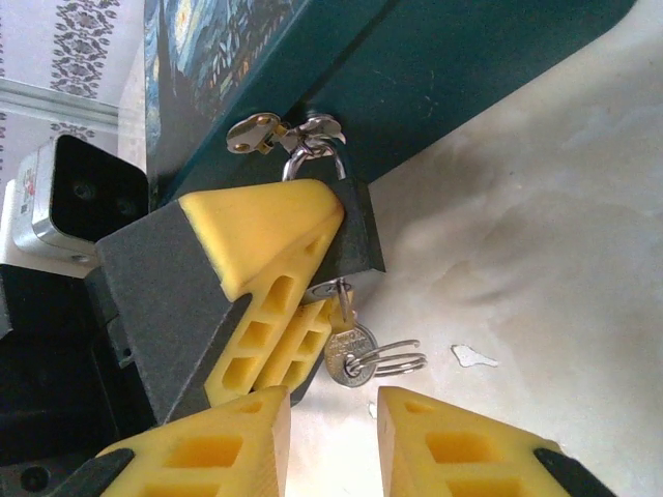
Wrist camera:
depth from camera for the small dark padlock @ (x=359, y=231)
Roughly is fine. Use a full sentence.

In this image, the depth of the small dark padlock @ (x=359, y=231) is roughly 4 in.

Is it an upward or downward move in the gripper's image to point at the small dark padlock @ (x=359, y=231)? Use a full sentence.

In the gripper's camera frame, the direction toward the small dark padlock @ (x=359, y=231) is up.

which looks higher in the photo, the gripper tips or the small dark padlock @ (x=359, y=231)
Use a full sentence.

The small dark padlock @ (x=359, y=231) is higher in the photo.

